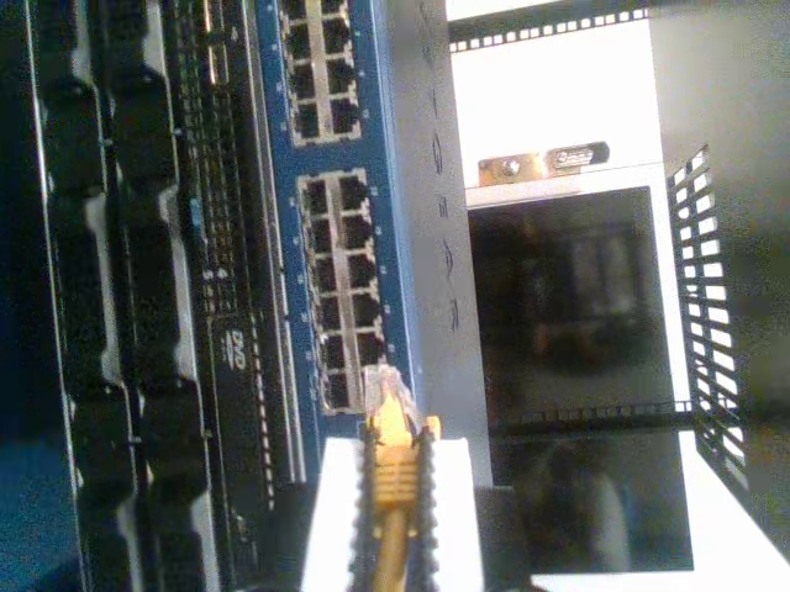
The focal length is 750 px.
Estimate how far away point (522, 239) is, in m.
0.97
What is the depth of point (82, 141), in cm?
27.8
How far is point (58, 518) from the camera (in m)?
0.28
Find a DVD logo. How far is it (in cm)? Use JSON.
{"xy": [235, 338], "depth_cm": 26.9}
